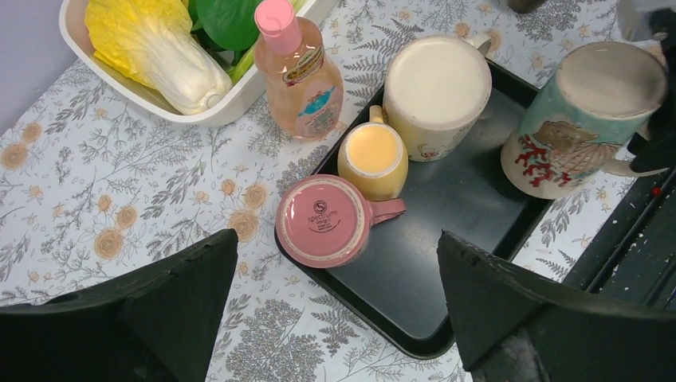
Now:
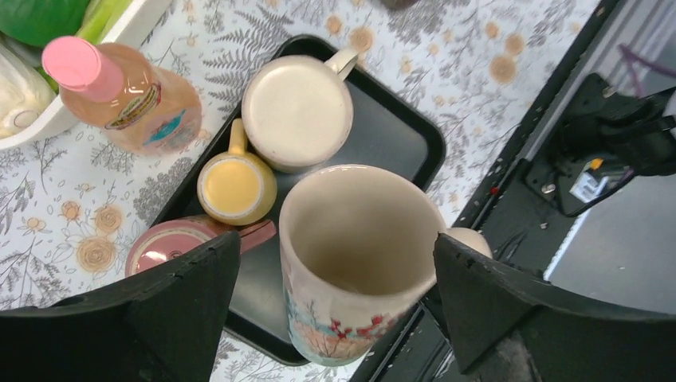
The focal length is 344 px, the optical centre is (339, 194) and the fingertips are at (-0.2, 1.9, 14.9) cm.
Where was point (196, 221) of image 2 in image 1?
[339, 177]
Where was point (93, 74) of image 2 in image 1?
[288, 21]
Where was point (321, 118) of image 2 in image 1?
[460, 84]
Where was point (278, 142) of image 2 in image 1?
[418, 108]
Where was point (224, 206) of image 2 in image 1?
[365, 166]
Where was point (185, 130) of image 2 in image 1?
[329, 113]
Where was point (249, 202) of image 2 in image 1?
[388, 163]
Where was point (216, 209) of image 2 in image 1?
[357, 168]
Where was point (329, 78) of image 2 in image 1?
[467, 51]
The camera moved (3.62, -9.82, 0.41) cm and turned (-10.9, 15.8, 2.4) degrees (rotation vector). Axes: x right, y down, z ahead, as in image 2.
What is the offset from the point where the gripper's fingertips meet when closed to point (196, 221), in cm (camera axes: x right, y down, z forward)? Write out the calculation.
Match in image 1: (339, 177)
Lens distortion: small
With the camera's turn undone = (339, 177) rotated by (10.9, -15.8, -2.4) degrees = (238, 110)
Parallax in y = 110 - 221 = -111 px
Pixels from centre = 110 - 194 = -84 px
Depth = (focal length · move down - pixels from centre · move ahead) / parallax = (344 · (-9.82) - (-84) · 0.41) / (-111) = (-3378.08 - (-34.44)) / (-111) = -3343.64 / (-111) = 30.1 cm
Right of the camera = (x - centre x) · depth / focal length = (196 - 339) · 30.1 / 344 = -12.5 cm
Down from the camera = (y - centre y) · depth / focal length = (221 - 194) · 30.1 / 344 = 2.4 cm
Offset = (right, down, depth) - fingertips = (-12.5, 2.4, 30.1) - (-0.2, 1.9, 14.9) = (-12.3, 0.5, 15.2) cm
Would the fingertips close on that exact spot? no
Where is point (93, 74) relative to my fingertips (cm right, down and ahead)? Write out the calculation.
Match in image 1: (288, 21)
Lens distortion: small
With the camera's turn undone = (288, 21) rotated by (10.9, -15.8, -2.4) degrees = (158, -89)
Parallax in y = -89 - 74 = -163 px
Pixels from centre = -89 - 194 = -283 px
Depth = (focal length · move down - pixels from centre · move ahead) / parallax = (344 · (-9.82) - (-283) · 0.41) / (-163) = (-3378.08 - (-116.03)) / (-163) = -3262.05 / (-163) = 20.0 cm
Right of the camera ≈ -14.5 cm
Down from the camera ≈ -7.1 cm
Offset = (right, down, depth) - fingertips = (-14.5, -7.1, 20.0) - (-0.2, 1.9, 14.9) = (-14.3, -9.0, 5.1) cm
Would the fingertips close on that exact spot? no
